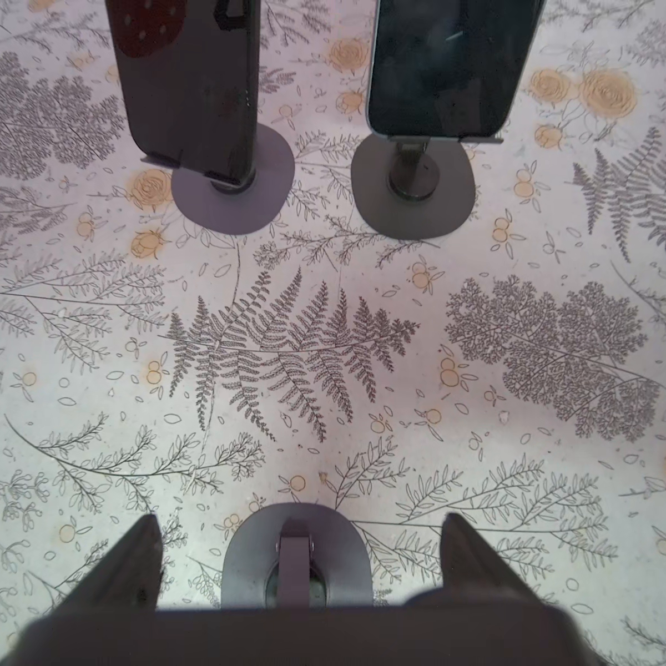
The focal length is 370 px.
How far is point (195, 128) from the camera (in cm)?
18.7
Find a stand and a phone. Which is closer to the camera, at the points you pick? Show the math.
Stand: at (236, 211), depth ≈ 25.5 cm
Phone: at (450, 47), depth ≈ 16.9 cm
Depths: 16.9 < 25.5
Closer to the camera: phone
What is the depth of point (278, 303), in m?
0.241
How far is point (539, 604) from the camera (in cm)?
6.5
